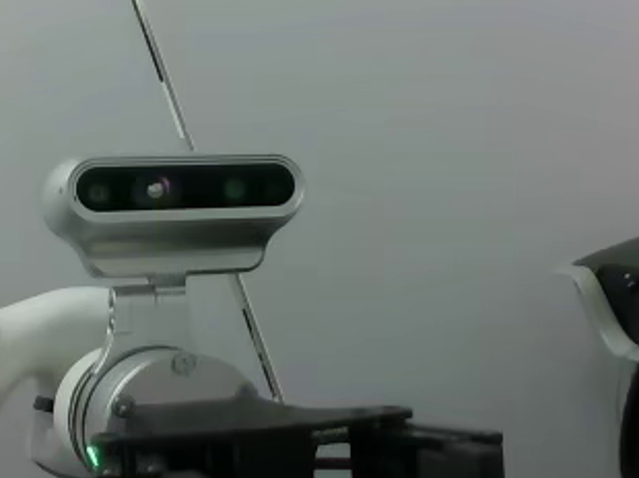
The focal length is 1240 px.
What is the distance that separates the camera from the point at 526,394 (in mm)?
765

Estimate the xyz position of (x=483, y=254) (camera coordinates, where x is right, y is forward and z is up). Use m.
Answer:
(0.100, 0.765, -0.009)

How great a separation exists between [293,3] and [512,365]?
10.13 inches

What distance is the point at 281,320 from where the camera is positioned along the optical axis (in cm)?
74.1

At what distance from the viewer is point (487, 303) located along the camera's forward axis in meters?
0.76

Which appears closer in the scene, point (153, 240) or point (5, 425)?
point (153, 240)

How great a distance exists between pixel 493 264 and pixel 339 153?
11.7 cm

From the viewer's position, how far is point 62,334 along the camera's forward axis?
0.52 m

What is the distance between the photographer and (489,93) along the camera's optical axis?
30.49 inches

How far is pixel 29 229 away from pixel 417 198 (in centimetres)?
23.2

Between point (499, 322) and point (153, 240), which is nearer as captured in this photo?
point (153, 240)

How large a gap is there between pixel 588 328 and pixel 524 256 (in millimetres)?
59

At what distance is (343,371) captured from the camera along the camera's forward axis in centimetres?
74.6

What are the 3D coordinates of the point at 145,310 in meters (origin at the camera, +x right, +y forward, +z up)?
(-0.067, 0.480, -0.028)

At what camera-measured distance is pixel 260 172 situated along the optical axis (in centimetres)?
47.1

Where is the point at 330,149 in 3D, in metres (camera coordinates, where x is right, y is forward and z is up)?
(0.007, 0.754, 0.054)

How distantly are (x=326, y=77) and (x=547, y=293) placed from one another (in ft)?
0.62

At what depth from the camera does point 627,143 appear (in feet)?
2.58

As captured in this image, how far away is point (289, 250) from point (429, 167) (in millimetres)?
100

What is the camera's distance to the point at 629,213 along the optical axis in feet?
2.57
